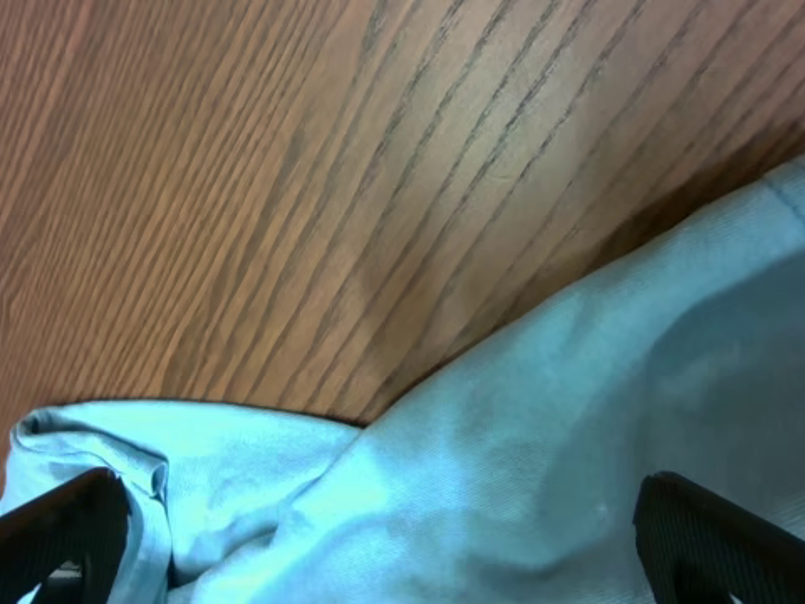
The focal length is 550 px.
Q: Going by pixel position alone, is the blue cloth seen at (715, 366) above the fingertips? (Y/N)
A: Y
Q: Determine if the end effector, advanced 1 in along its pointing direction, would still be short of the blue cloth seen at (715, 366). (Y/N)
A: Y
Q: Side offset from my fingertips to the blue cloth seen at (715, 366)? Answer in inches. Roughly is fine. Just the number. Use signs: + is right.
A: 4
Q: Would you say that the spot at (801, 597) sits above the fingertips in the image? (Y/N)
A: N
